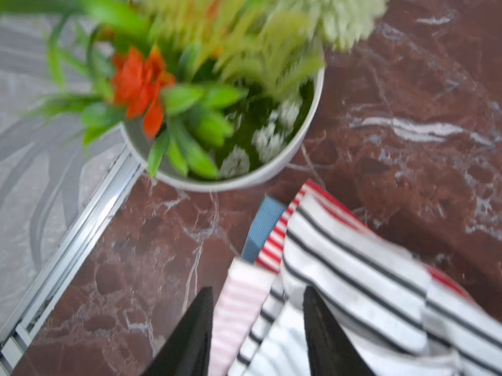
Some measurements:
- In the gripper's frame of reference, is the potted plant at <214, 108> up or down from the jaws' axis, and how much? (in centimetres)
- Up by 6.5 cm
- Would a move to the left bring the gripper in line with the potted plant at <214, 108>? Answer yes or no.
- Yes
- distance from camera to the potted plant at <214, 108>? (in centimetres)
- 10.3 cm
